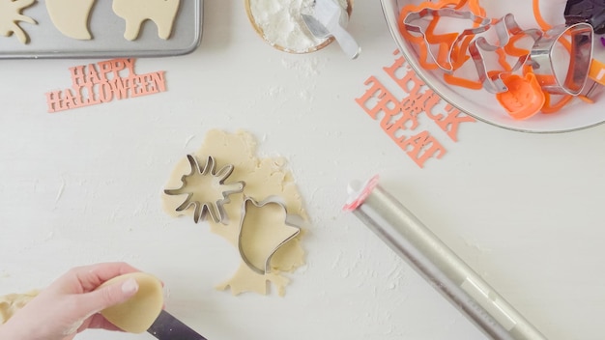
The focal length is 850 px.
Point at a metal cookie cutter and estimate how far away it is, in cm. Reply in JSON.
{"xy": [457, 40], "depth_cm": 103.2}
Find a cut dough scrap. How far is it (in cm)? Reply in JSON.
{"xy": [256, 189], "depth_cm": 108.9}
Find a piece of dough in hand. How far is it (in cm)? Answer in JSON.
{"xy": [136, 304], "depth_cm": 103.0}
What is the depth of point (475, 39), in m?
1.035
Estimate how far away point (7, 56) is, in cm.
108.5
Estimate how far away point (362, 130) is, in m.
1.088
